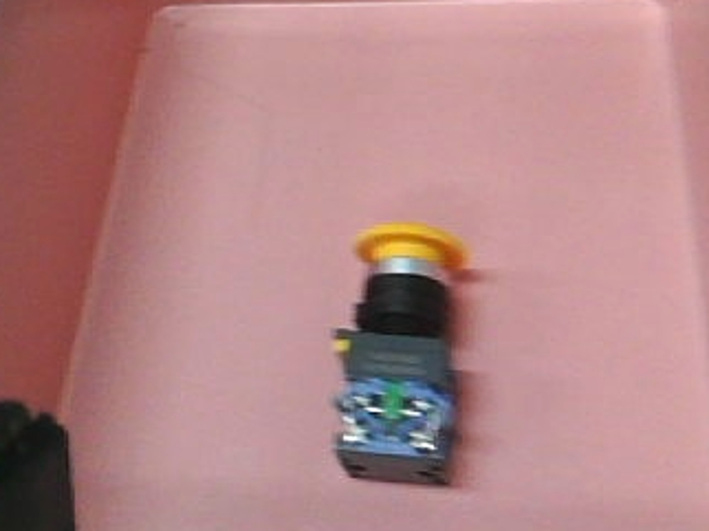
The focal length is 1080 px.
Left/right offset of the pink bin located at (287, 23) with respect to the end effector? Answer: 4.7 centimetres to the left.
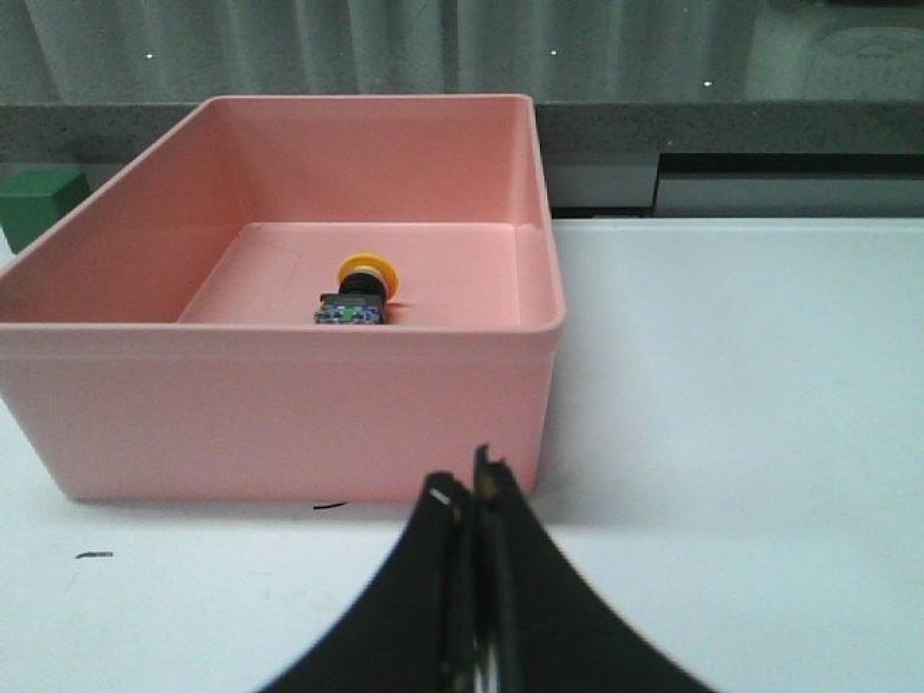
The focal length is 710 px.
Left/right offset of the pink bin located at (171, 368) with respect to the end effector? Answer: 11.5 centimetres to the left.
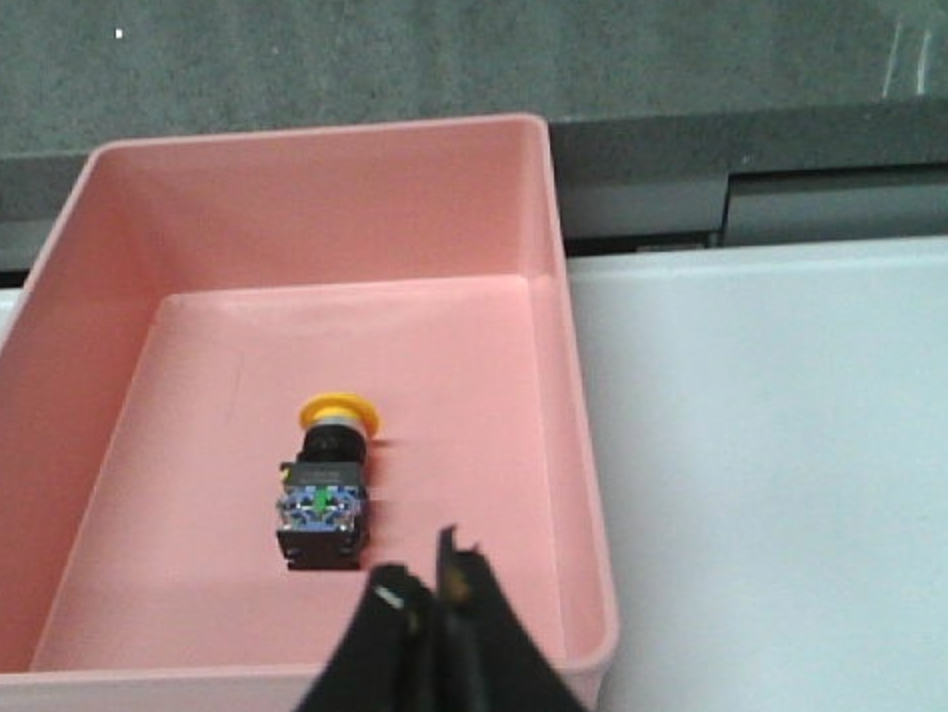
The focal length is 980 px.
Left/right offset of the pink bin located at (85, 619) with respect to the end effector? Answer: 14.6 centimetres to the left.
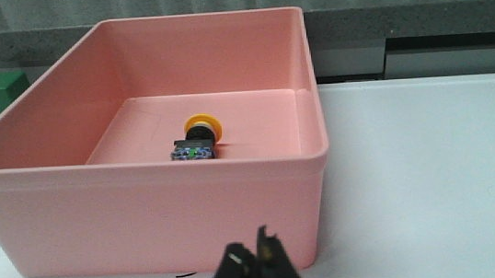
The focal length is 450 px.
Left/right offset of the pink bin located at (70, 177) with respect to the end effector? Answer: 11.1 centimetres to the left.
